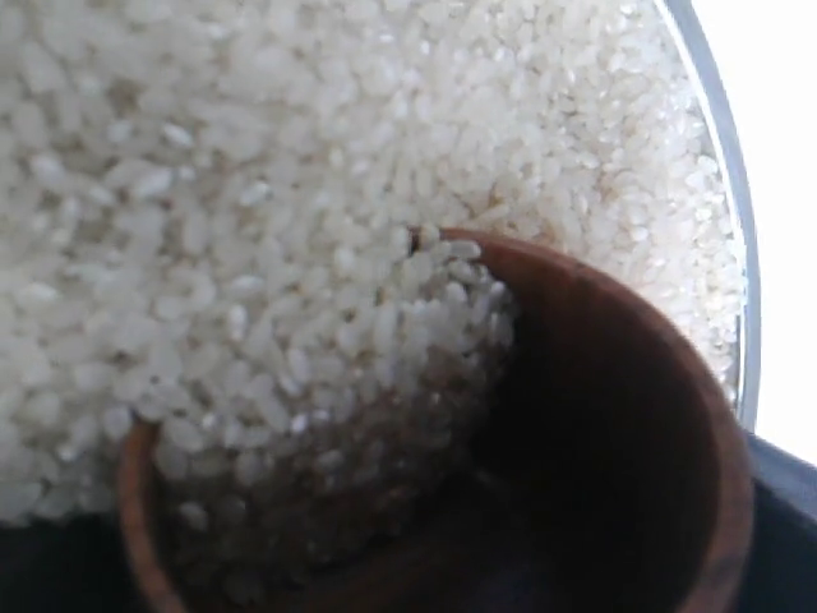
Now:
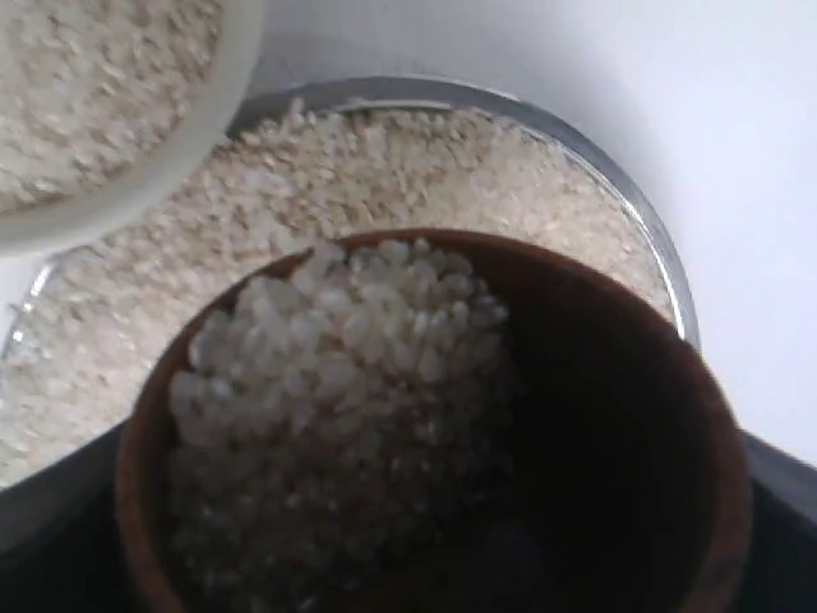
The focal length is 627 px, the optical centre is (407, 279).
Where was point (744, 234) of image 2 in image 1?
out of view
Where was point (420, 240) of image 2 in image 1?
moved
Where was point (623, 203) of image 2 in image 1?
out of view
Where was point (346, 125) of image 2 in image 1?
out of view
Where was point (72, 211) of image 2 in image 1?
out of view
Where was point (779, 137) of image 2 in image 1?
out of view
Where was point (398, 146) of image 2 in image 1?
out of view
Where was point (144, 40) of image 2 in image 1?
out of view
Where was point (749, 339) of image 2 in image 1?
out of view
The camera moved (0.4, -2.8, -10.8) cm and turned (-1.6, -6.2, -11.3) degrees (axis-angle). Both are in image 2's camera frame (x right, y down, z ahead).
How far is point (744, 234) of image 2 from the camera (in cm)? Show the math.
Same point in image 1: out of view, so can't triangulate
Estimated depth ≈ 27.7 cm
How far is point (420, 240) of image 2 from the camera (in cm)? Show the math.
Same point in image 1: it moved, so can't triangulate
Estimated depth ≈ 10.3 cm
